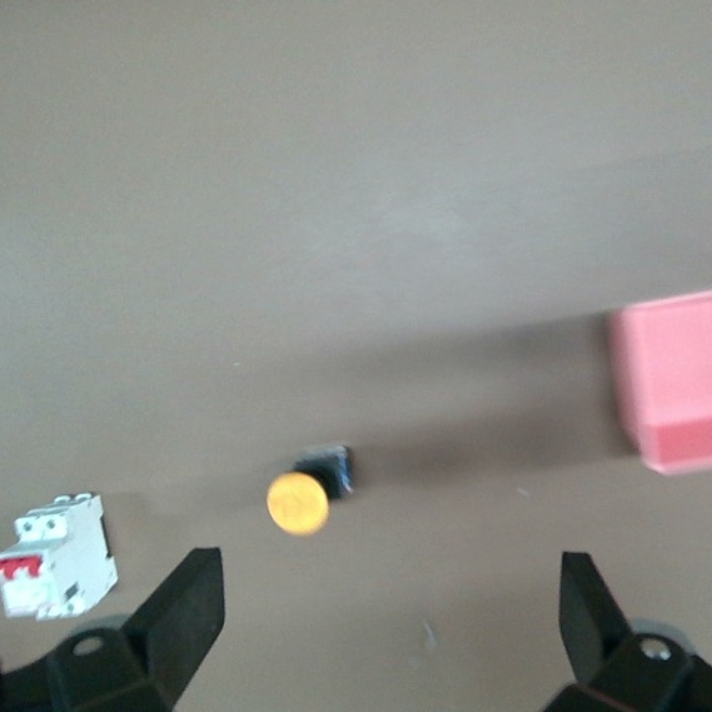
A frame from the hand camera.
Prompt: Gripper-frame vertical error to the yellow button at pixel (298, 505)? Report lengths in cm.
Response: You'd move 5.5 centimetres down.

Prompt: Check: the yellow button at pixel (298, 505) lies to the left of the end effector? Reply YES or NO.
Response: YES

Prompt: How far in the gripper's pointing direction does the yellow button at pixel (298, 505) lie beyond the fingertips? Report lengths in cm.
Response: About 19.2 centimetres along the axis.

